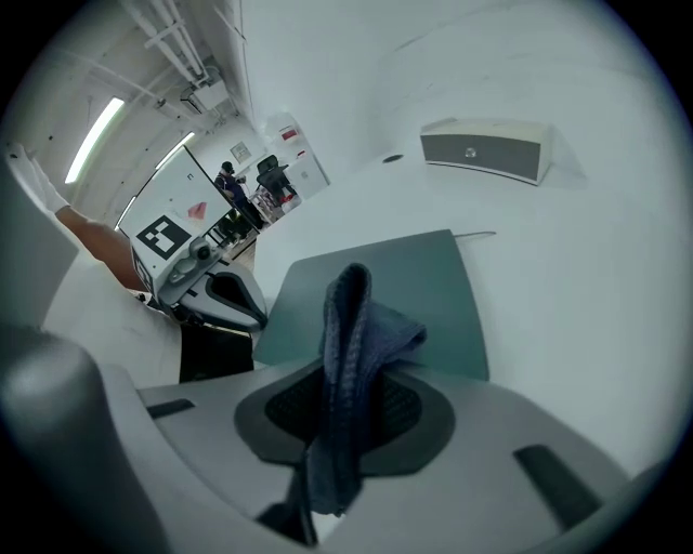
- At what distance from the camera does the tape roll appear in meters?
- There isn't a tape roll in this view.
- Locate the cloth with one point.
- (347, 347)
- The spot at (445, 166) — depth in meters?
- Close to 0.270 m.
